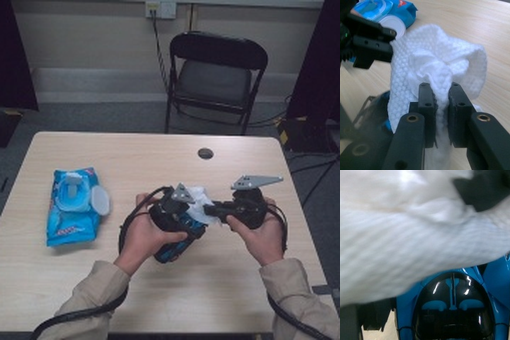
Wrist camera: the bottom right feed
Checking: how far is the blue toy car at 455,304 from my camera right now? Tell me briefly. Close to 70mm.
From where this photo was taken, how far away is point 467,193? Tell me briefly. Somewhere near 65mm.
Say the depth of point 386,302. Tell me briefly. That's 75mm.
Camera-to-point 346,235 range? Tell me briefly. I'd estimate 59mm.
